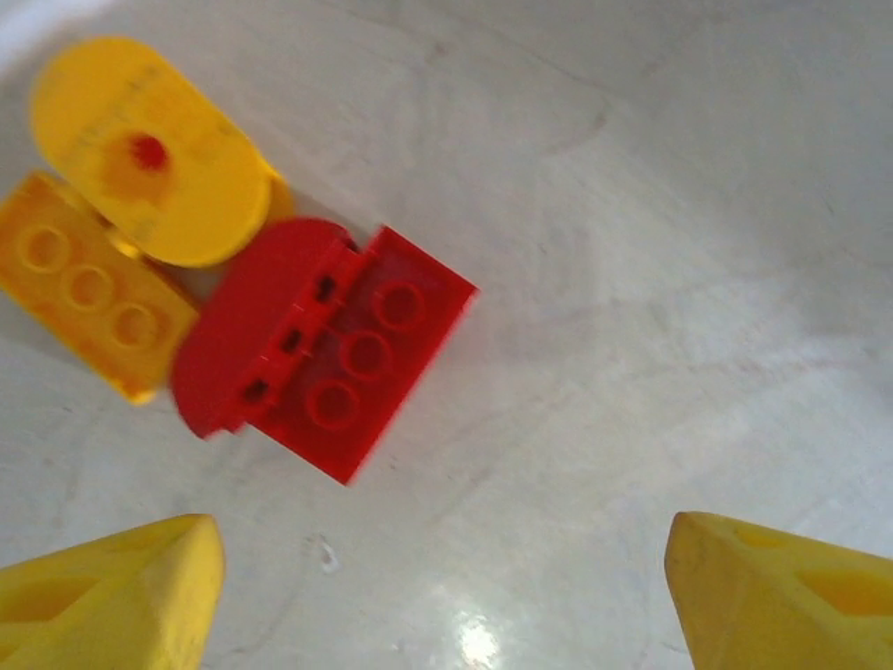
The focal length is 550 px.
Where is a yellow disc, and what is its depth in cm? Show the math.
Pixel: (145, 154)
Endpoints: (55, 58), (243, 246)
Span in pixels = √((243 - 55)² + (246 - 58)²) = 266 px
Physical span ≈ 6.3 cm
Depth = focal length · physical span / span in pixels = 550 · 6.3 / 266 = 13.0 cm
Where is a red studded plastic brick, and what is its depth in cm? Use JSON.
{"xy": [366, 356], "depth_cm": 14.7}
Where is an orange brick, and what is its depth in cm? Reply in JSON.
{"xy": [83, 286], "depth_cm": 15.1}
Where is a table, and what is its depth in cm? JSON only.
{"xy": [670, 208], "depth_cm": 17.2}
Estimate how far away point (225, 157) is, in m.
0.133
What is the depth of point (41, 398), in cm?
16.2
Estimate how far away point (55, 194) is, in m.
0.149
